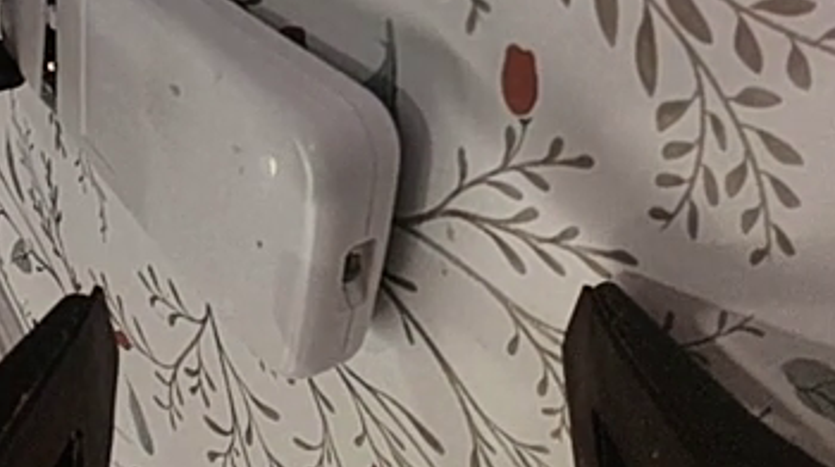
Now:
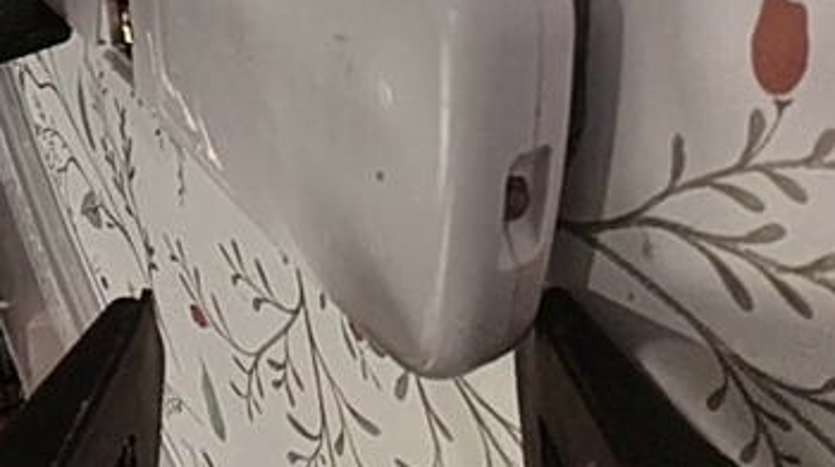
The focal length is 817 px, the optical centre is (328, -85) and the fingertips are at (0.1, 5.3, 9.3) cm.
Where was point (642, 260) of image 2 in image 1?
[448, 243]
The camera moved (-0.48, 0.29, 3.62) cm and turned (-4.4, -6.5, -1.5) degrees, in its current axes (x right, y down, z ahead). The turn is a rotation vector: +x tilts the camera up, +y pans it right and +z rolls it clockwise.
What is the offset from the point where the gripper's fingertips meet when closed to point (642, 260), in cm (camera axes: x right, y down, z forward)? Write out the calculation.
Same point in image 1: (448, 243)
Lens distortion: too large to triangulate
Estimated depth ≈ 8.1 cm
Right of the camera ≈ 3.5 cm
Down from the camera ≈ 3.9 cm
Offset = (right, down, depth) − fingertips = (3.5, 3.9, 8.1) − (0.1, 5.3, 9.3) = (3.4, -1.4, -1.2) cm
Between the fingers? maybe
